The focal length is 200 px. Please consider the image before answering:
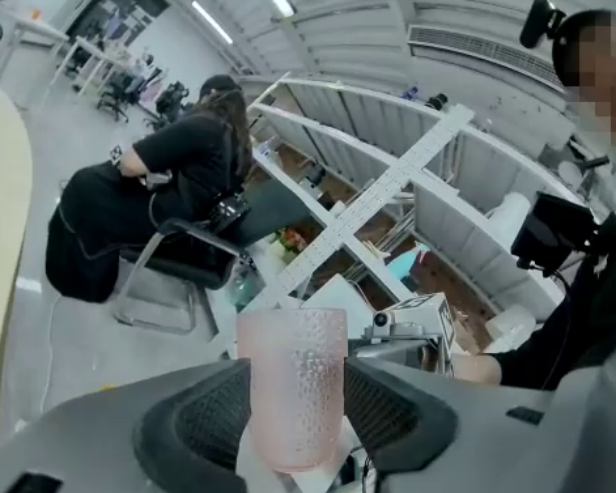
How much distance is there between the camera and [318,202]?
3.393 feet

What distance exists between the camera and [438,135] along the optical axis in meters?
0.829

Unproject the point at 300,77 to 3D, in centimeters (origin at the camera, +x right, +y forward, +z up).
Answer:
(-9.5, 281.9, 286.9)

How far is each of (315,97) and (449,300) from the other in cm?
207.9

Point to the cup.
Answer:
(296,385)

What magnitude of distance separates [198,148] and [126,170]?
0.813 feet

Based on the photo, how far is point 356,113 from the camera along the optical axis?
150.0 cm

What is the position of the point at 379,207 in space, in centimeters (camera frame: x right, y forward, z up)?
(32.5, 86.9, 17.9)

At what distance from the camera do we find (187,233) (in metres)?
0.635

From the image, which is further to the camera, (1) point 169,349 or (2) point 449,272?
(2) point 449,272

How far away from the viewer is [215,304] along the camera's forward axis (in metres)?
1.101

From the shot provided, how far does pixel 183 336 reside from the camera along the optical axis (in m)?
0.907

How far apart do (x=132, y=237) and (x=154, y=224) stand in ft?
0.345

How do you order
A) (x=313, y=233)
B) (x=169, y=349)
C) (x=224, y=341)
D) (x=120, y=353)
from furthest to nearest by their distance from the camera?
(x=313, y=233)
(x=224, y=341)
(x=169, y=349)
(x=120, y=353)

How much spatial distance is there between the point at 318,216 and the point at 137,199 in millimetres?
766

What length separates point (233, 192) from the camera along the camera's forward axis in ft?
2.513

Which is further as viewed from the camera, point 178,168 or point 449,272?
point 449,272

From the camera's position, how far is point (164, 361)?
2.321 feet
